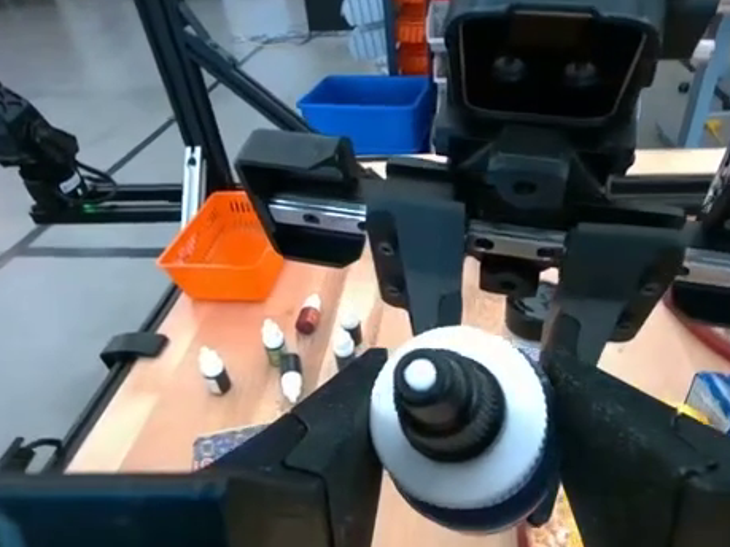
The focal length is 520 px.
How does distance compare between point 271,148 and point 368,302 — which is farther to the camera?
point 368,302

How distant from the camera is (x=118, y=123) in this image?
3453 millimetres

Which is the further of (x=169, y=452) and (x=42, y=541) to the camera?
(x=169, y=452)

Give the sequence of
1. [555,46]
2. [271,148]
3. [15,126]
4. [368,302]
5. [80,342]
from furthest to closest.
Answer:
[80,342], [15,126], [368,302], [271,148], [555,46]

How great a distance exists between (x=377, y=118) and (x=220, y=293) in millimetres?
1817

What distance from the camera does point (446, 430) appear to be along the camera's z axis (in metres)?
0.076

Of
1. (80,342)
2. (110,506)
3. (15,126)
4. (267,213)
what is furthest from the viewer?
(80,342)

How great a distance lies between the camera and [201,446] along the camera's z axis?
14.70 inches

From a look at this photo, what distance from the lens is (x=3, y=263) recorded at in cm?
237.7

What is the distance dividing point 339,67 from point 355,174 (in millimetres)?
3848

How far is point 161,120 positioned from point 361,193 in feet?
11.806

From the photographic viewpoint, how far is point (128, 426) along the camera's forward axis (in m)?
0.454

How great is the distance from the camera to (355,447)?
0.237 ft

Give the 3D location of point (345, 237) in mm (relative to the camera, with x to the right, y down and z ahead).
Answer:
(-7, -14, 204)

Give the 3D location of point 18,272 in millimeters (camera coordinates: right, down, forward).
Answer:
(-1458, -3, 2304)

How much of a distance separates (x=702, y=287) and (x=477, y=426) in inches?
5.22

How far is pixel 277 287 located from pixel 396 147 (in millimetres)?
1808

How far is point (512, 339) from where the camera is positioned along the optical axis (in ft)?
1.176

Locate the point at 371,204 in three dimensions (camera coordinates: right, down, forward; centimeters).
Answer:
(0.2, -2.0, 15.3)

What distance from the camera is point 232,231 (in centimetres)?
64.9

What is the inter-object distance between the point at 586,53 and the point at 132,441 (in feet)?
1.459

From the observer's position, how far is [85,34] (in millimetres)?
5199
